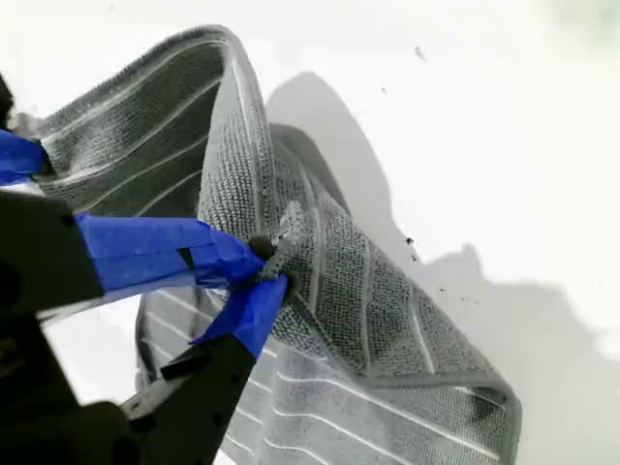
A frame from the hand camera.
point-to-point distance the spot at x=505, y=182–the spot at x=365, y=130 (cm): 7.0
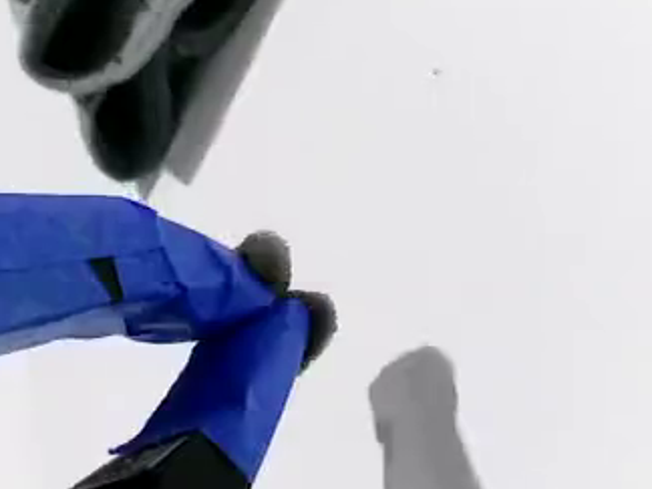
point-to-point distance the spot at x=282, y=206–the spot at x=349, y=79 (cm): 3.1
